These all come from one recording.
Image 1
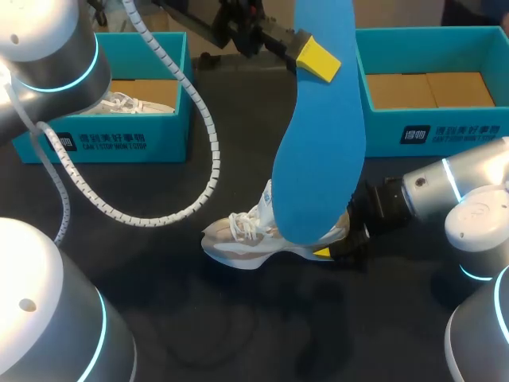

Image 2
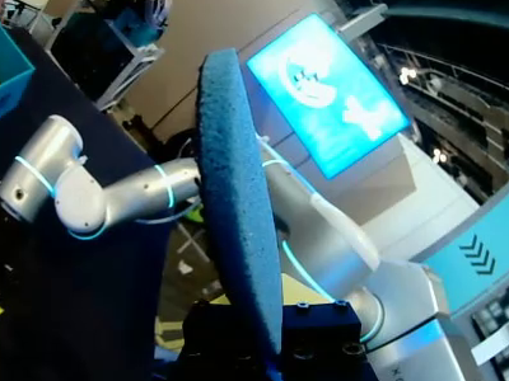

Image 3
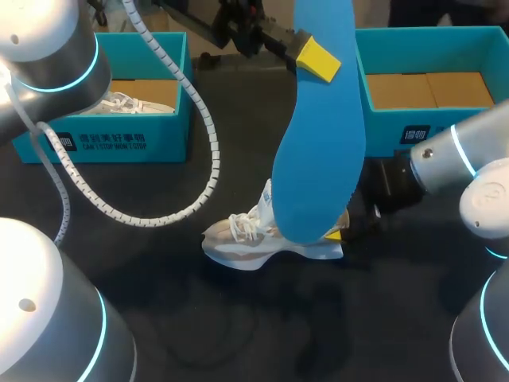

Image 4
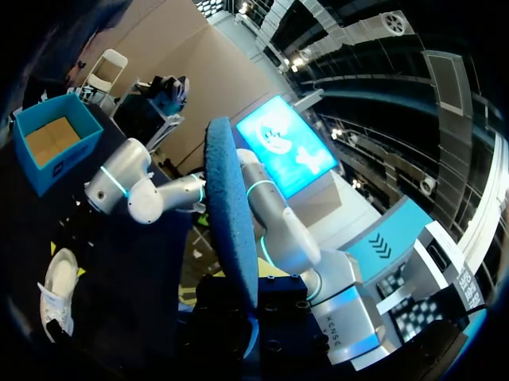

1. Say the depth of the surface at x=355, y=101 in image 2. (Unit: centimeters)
Looks like 151.5 centimetres.
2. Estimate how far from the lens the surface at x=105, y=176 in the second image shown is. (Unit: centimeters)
That's 73.9 centimetres.
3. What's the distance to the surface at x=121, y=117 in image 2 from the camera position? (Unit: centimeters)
Estimated at 220.8 centimetres.
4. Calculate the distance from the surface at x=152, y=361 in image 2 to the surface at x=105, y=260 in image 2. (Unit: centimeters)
27.2 centimetres or so.
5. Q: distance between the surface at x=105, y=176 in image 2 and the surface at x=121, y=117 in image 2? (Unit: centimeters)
That's roughly 177.3 centimetres.
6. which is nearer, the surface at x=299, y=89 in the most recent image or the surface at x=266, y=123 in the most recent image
The surface at x=266, y=123 in the most recent image is closer to the camera.
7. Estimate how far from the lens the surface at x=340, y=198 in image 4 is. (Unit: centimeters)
The surface at x=340, y=198 in image 4 sits about 296.7 centimetres away.
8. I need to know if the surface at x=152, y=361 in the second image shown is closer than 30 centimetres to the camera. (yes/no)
no
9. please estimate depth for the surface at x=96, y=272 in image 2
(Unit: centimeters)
Approximately 54.7 centimetres.
